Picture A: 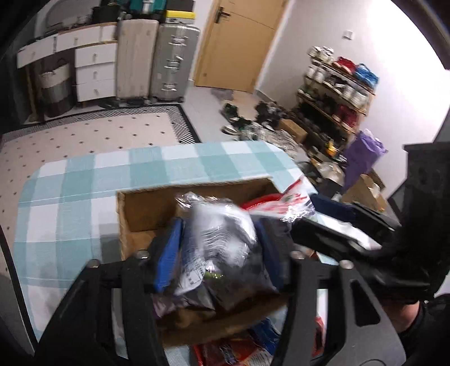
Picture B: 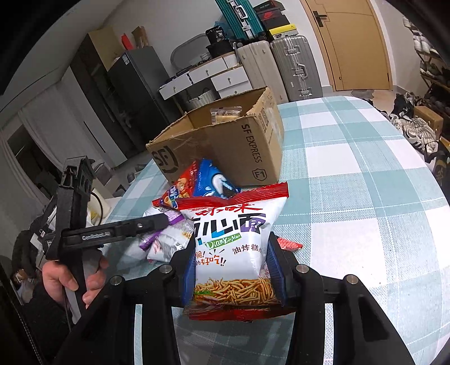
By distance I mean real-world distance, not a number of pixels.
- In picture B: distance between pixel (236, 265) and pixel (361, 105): 1.7 feet
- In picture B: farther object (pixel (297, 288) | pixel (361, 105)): pixel (361, 105)
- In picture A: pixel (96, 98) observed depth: 4.5 feet
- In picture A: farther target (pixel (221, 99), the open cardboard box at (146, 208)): pixel (221, 99)
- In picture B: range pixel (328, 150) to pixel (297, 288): 0.9 feet
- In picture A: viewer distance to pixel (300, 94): 5.9 feet
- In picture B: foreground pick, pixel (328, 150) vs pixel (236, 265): pixel (236, 265)
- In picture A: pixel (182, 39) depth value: 4.4 feet
